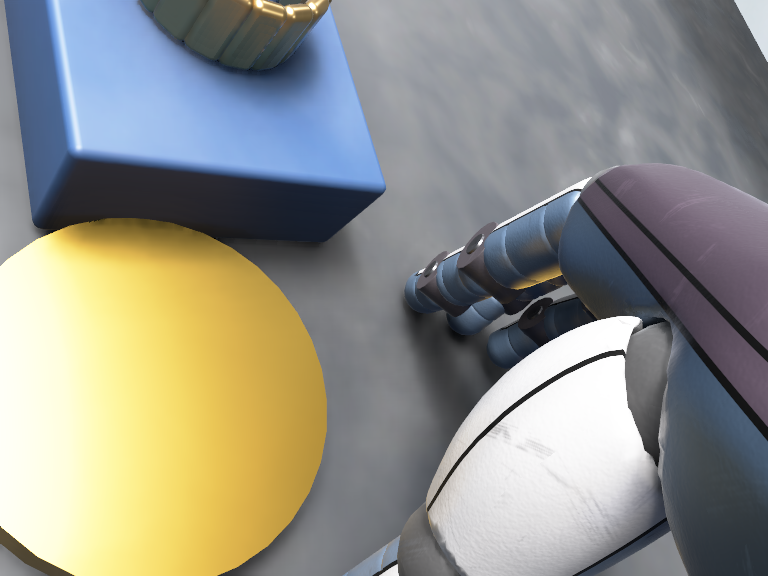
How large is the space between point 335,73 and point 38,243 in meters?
0.078

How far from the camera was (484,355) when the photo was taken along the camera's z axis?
0.648ft

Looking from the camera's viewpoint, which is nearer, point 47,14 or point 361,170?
point 47,14

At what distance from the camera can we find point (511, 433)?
0.261 ft

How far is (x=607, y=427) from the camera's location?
0.073 meters

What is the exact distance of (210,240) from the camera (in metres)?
0.146

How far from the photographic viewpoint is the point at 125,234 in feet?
0.442

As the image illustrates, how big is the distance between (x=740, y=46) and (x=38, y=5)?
549 mm

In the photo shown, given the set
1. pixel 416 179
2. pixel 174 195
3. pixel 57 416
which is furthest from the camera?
pixel 416 179

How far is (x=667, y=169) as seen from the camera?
0.105 m

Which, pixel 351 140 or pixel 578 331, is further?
pixel 351 140

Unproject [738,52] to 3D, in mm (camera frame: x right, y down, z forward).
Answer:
(270, -180, 522)

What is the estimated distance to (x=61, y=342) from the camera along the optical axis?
0.389 ft

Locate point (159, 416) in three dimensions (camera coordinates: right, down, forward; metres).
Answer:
(-0.041, 0.023, 0.124)

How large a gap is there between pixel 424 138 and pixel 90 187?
0.409ft

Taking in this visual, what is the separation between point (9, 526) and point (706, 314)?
0.330 ft

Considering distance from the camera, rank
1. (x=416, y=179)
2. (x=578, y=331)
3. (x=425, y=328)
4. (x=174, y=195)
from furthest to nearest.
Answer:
1. (x=416, y=179)
2. (x=425, y=328)
3. (x=174, y=195)
4. (x=578, y=331)

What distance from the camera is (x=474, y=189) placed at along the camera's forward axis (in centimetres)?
22.9

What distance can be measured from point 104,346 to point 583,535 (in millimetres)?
88

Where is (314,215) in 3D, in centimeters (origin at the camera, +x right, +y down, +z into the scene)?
(-1.6, -1.7, 15.9)

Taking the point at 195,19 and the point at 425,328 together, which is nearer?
the point at 195,19

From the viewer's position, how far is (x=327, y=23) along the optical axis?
17.0cm
